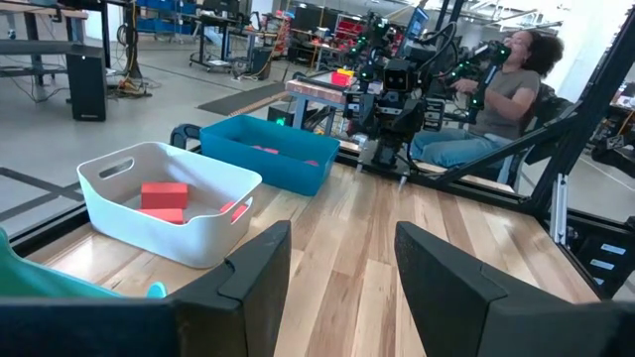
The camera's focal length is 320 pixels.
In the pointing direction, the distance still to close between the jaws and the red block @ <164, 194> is 324 mm.
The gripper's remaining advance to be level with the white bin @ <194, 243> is 217 mm.
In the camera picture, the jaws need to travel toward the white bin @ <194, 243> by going down.
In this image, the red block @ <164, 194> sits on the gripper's left.
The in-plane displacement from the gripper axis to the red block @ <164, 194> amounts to 232 mm left and 118 mm down.
